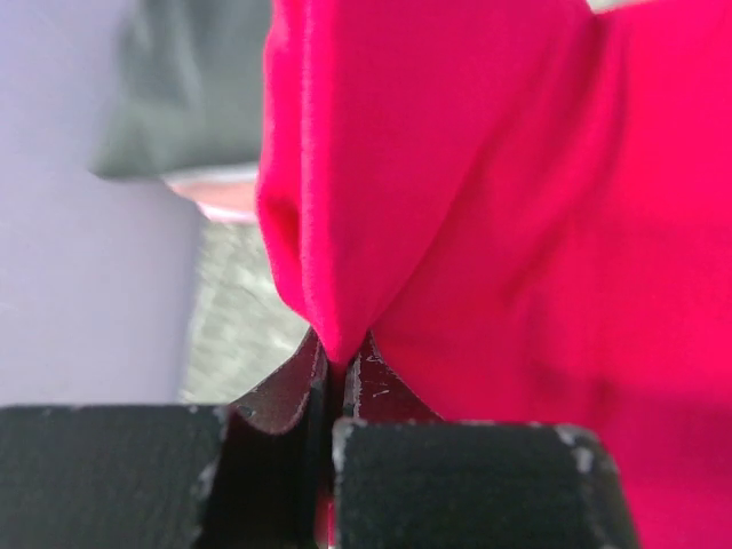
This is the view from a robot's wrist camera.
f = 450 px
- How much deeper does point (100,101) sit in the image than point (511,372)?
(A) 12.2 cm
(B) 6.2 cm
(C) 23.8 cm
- C
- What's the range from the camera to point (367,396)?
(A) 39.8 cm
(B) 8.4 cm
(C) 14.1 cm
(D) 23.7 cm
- B
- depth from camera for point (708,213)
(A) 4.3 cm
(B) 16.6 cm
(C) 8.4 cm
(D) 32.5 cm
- B
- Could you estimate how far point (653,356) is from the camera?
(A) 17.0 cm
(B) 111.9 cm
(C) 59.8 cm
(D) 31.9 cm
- A
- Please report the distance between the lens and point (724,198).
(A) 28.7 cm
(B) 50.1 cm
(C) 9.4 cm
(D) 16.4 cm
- D
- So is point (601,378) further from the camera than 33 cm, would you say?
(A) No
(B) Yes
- A
